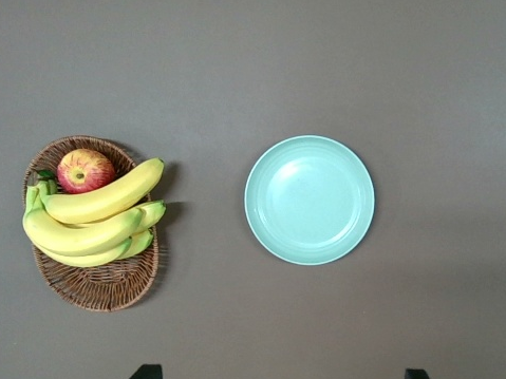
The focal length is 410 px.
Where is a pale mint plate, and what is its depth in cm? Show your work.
Pixel: (310, 192)
Endpoints: (245, 200), (374, 200)
Size in the image = 374 - 245 = 129 px
Physical size ≈ 19.8 cm
Depth = focal length * physical size / size in the image = 410 * 19.8 / 129 = 62.9 cm
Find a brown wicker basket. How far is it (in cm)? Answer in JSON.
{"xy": [114, 285], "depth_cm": 68.2}
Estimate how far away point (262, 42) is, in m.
0.612
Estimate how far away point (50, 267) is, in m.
0.659
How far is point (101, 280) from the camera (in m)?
0.683
